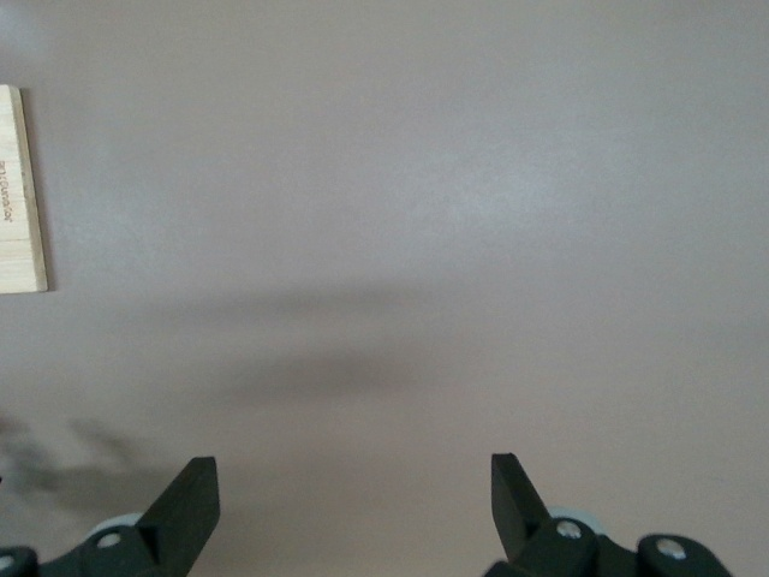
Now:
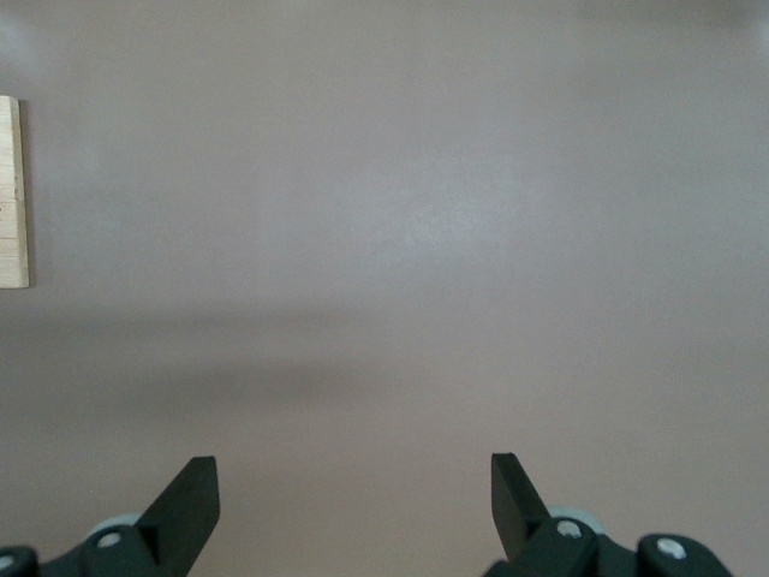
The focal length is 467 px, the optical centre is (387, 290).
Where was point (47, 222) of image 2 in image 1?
[60, 220]
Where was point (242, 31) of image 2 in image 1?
out of view
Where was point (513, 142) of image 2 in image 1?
[580, 83]
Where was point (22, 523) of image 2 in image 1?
[63, 535]
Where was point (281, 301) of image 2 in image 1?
[311, 293]
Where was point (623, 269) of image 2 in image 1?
[730, 234]
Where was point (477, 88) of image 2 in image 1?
[531, 20]
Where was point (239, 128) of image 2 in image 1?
[252, 97]
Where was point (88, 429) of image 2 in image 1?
[118, 439]
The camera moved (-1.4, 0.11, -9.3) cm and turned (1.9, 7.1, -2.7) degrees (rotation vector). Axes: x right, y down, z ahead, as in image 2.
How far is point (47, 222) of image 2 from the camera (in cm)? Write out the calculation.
Match in image 1: (60, 220)
Lens distortion: small
With the camera's turn undone = (60, 220) rotated by (-1.9, -7.1, 2.7) degrees = (-29, 211)
Disparity in x = -29 - 47 = -76 px
Pixels from centre = -29 - 387 = -416 px
Depth = (focal length × move right - pixels from centre × move ahead) / disparity = (467 × (-1.4) - (-416) × (-9.3)) / (-76) = (-653.8 - 3868.8) / (-76) = -4522.6 / (-76) = 59.5 cm
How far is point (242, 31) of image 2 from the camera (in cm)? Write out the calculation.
Match in image 1: out of view, so can't triangulate
Depth ≈ 59.2 cm
